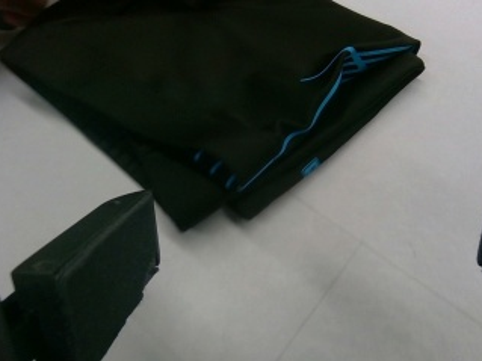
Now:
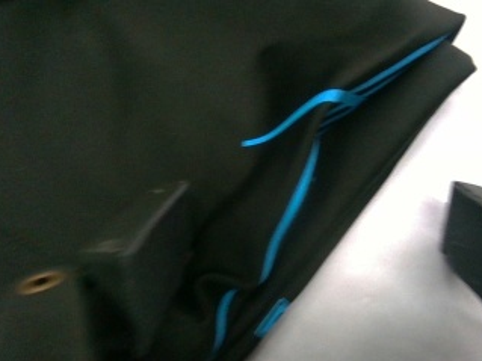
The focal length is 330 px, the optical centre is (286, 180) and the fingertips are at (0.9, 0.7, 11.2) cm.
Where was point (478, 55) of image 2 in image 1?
[427, 64]
